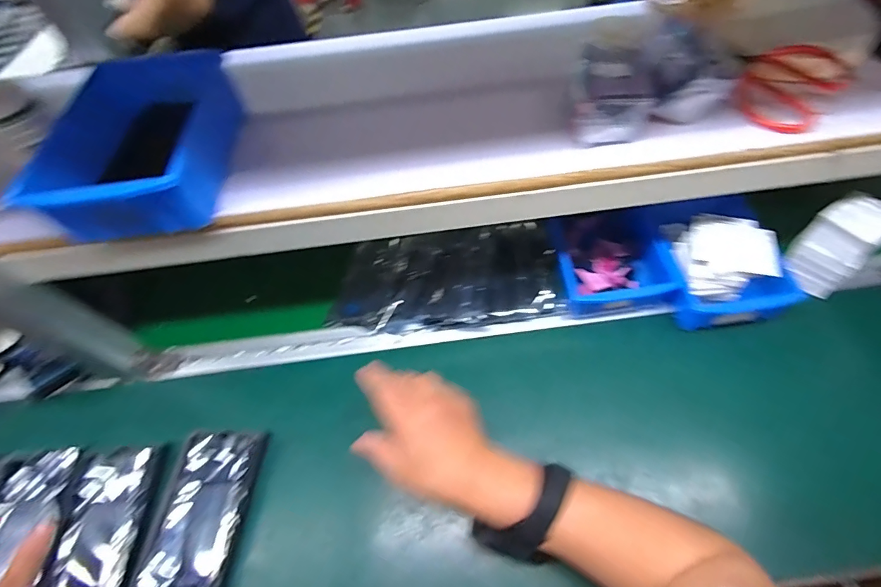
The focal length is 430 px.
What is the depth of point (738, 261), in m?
0.49
